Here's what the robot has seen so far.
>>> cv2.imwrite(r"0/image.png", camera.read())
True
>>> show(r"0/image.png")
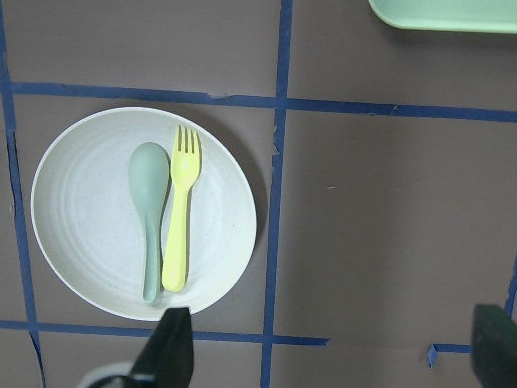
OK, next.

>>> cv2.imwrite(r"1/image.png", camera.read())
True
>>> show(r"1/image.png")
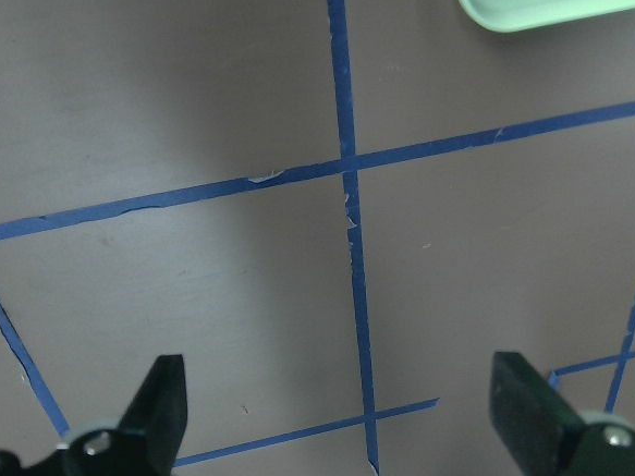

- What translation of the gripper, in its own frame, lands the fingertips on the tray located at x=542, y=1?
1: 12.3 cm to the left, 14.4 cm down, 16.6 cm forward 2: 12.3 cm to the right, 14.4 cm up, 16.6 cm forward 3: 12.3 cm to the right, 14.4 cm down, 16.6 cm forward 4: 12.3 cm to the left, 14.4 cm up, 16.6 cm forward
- 2
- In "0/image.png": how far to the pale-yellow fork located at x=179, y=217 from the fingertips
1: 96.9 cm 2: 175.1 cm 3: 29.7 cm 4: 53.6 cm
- 3
